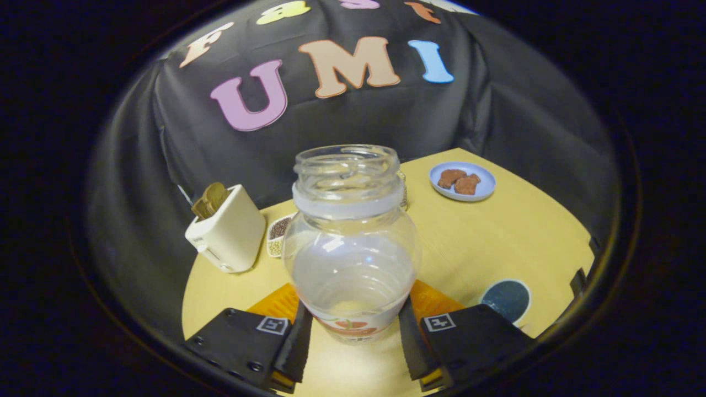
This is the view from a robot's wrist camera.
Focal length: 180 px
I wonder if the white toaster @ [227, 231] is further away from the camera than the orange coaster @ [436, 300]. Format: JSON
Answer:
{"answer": true}
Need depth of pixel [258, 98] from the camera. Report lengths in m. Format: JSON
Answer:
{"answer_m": 0.450}
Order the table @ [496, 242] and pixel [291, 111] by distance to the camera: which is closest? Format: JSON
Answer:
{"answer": "table @ [496, 242]"}
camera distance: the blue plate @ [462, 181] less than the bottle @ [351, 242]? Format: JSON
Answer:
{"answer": false}
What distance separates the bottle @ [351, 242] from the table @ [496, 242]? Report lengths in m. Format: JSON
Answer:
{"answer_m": 0.350}
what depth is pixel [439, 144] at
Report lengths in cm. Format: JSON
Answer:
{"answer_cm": 72.5}
